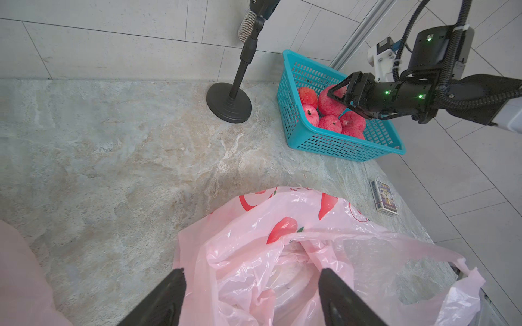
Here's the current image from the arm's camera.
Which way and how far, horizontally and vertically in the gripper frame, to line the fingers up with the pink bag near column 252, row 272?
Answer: 0.2 cm to the left; 11.7 cm down.
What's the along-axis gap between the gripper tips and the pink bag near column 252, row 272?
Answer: 8.3 cm.
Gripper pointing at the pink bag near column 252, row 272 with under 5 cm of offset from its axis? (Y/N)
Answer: N.
